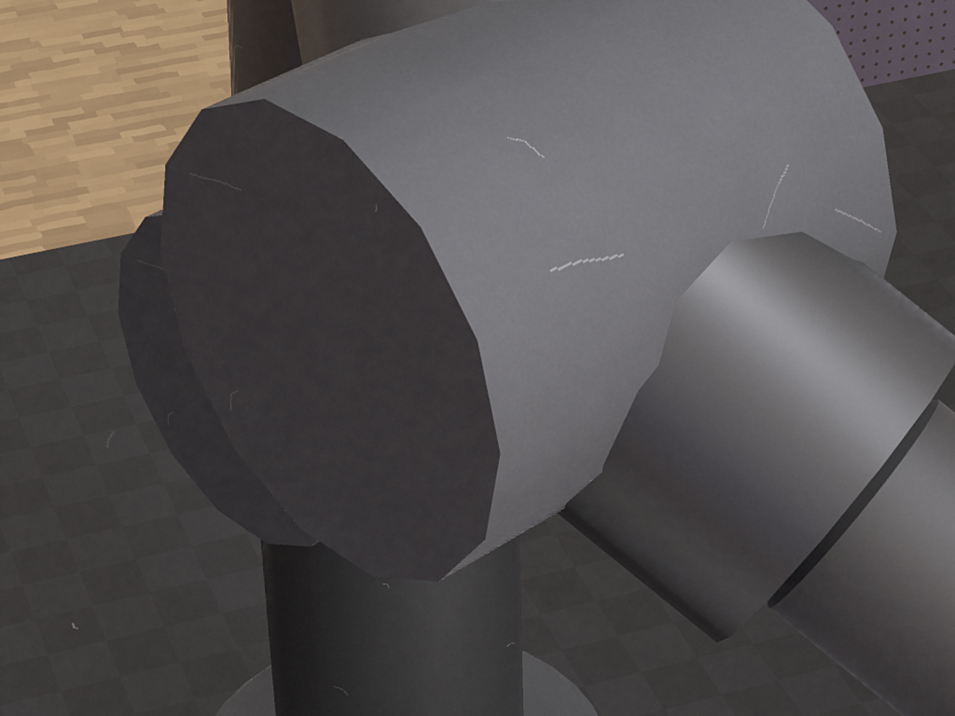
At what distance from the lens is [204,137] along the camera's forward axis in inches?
18.80

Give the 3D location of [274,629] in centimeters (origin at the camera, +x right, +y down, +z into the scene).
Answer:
(-5.3, 7.1, 75.2)

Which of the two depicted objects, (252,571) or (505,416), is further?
(252,571)

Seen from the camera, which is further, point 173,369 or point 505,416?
point 173,369

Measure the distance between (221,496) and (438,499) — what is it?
0.811ft

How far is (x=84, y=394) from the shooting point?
1001 millimetres

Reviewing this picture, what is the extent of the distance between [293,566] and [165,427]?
48 mm

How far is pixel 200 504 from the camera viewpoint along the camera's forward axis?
94.5 cm

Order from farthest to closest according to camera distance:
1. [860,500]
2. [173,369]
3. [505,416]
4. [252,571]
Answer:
[252,571], [173,369], [860,500], [505,416]

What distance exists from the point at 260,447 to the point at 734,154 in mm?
99

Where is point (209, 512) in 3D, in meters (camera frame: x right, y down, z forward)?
(-0.088, 0.051, 0.942)

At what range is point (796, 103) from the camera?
48.5cm

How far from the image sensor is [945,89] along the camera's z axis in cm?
117.0

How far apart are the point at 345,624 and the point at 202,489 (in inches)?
1.98

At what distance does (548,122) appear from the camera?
46.1 centimetres

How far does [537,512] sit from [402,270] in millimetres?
51

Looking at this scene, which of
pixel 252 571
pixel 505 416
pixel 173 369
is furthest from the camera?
pixel 252 571

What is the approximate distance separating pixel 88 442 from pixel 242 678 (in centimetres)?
14.0

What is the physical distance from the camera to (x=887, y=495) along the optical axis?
476mm

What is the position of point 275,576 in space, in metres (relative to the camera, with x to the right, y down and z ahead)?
(-0.052, 0.056, 0.734)

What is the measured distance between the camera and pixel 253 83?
0.650m

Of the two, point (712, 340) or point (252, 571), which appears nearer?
point (712, 340)

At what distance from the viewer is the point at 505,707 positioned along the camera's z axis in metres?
0.760
